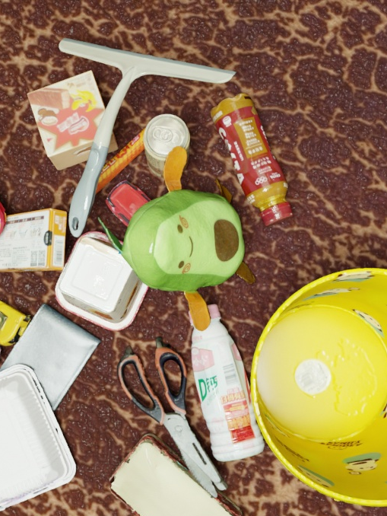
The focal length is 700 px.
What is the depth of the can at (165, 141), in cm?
91.3
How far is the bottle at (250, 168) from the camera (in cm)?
92.8
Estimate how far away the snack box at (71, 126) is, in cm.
95.1
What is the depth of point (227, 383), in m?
0.87
